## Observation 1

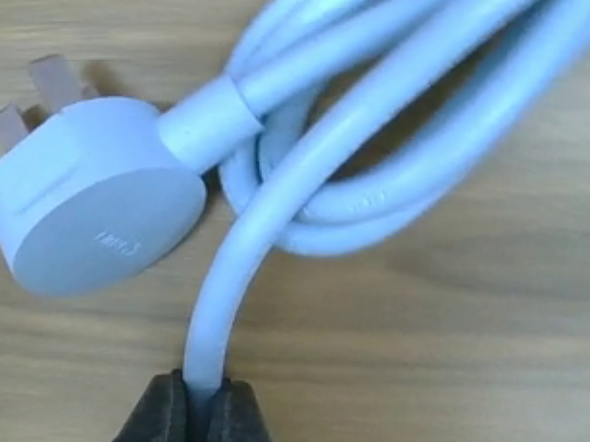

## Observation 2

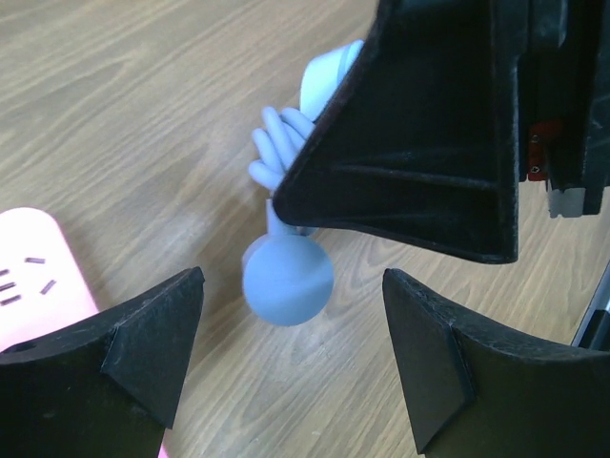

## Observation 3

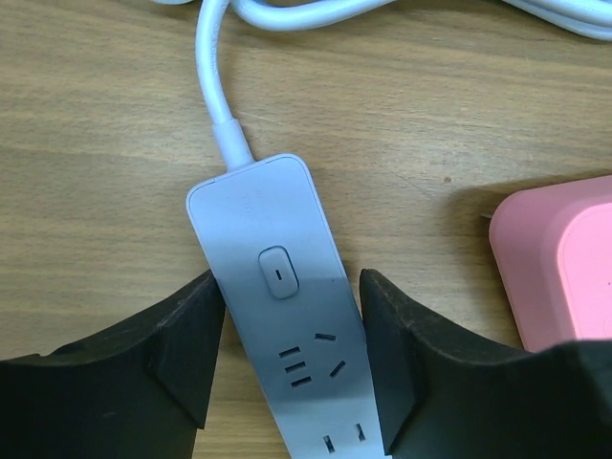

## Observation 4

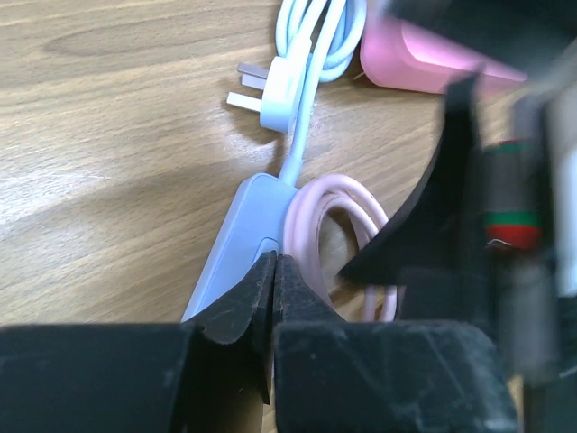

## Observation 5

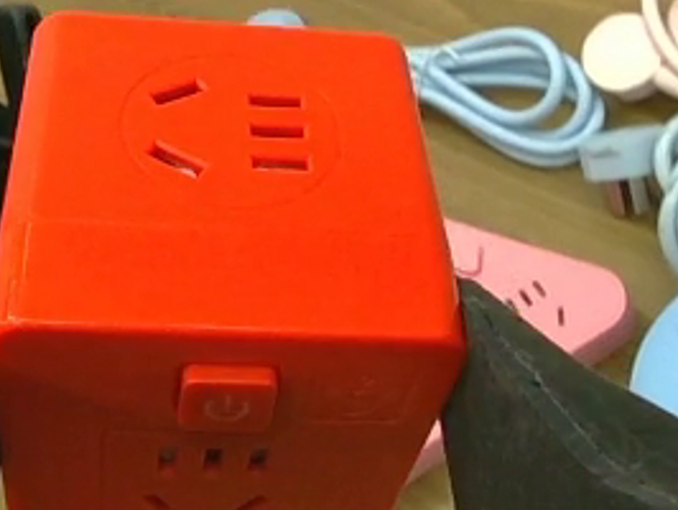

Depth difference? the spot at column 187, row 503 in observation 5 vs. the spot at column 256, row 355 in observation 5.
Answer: About 2.9cm
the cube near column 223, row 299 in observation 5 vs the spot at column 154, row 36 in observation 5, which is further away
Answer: The spot at column 154, row 36 in observation 5
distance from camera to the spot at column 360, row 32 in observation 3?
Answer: About 14.6cm
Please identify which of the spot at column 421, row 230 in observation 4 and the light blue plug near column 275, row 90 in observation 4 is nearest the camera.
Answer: The spot at column 421, row 230 in observation 4
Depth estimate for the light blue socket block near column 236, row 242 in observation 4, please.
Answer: About 16.8cm
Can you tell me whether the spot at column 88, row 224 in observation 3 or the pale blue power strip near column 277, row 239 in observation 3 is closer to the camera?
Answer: The pale blue power strip near column 277, row 239 in observation 3
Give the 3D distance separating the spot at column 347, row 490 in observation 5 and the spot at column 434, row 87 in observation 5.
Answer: About 37.1cm
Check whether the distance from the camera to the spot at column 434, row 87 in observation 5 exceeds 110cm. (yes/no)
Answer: No
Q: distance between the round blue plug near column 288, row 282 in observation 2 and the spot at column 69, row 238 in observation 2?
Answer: About 13.8cm
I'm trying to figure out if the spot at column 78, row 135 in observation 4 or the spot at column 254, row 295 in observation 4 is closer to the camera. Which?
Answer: The spot at column 254, row 295 in observation 4
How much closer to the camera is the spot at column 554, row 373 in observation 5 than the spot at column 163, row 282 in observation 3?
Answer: 4.8cm
